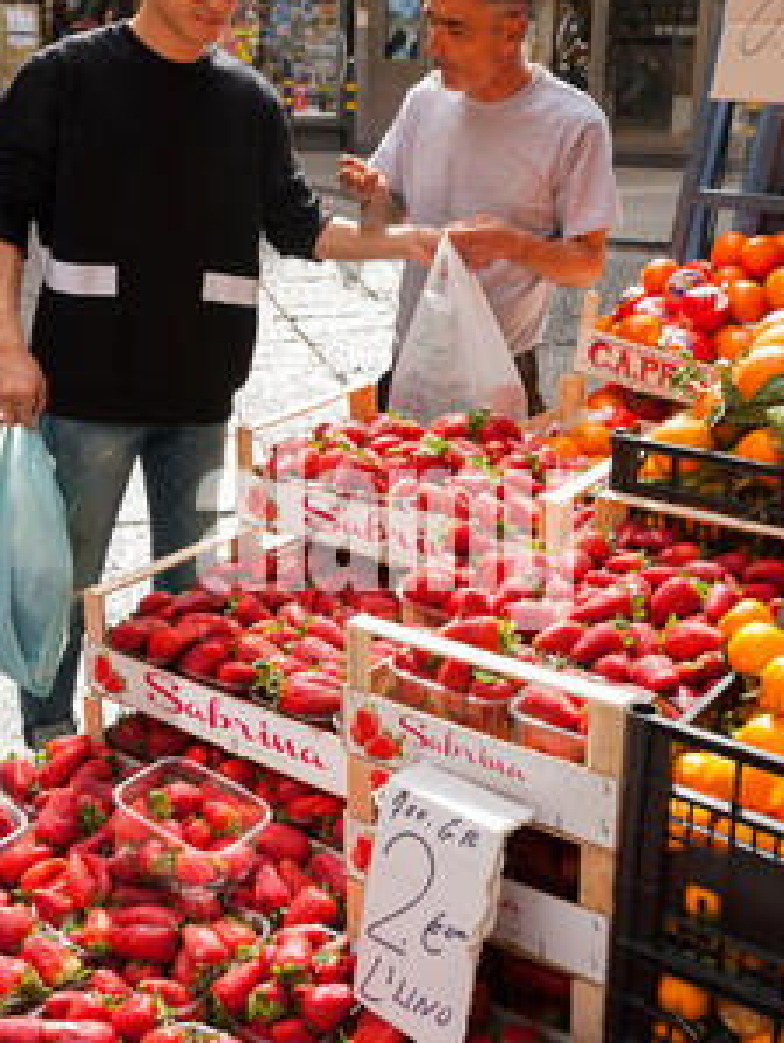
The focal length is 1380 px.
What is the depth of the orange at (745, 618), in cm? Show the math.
Endpoints: (719, 630), (772, 607)
Physical span: about 7.7 cm
Apparent span = sqrt((772 - 719)^2 + (630 - 607)^2) = 58 px
Depth = focal length * physical span / apparent span = 1380 * 7.7 / 58 = 183.2 cm
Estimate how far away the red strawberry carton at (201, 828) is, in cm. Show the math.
Endpoints: (114, 801), (256, 852)
Physical span: about 22.3 cm
Apparent span = sqrt((256 - 114)^2 + (852 - 801)^2) = 151 px
Depth = focal length * physical span / apparent span = 1380 * 22.3 / 151 = 203.8 cm
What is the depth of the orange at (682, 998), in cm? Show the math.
Endpoints: (656, 988), (708, 1012)
Physical span: about 6.4 cm
Apparent span = sqrt((708 - 656)^2 + (1012 - 988)^2) = 57 px
Depth = focal length * physical span / apparent span = 1380 * 6.4 / 57 = 154.9 cm
